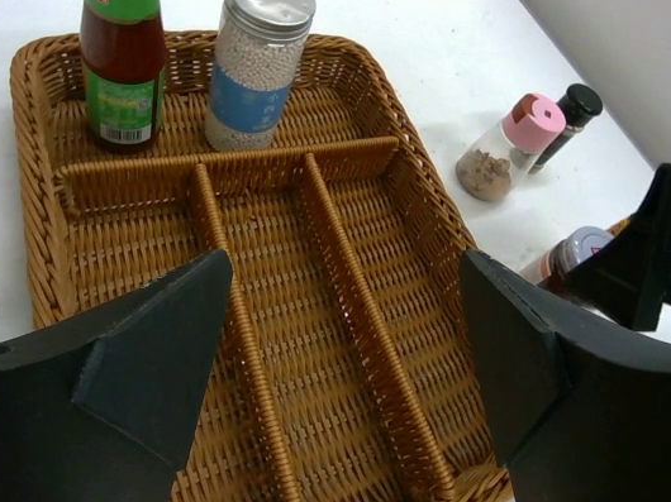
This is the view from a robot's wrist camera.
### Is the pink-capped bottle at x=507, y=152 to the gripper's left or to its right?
Right, no doubt.

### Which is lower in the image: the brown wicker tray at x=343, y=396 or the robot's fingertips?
The brown wicker tray at x=343, y=396 is lower in the image.

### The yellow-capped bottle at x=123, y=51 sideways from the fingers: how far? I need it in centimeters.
14.1 centimeters left.

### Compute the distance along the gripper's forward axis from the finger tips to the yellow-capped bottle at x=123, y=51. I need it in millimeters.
185 millimeters ahead.

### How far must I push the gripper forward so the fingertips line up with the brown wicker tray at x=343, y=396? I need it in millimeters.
Around 34 millimeters to go.

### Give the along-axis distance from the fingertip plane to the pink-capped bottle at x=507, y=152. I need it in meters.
Approx. 0.250 meters.

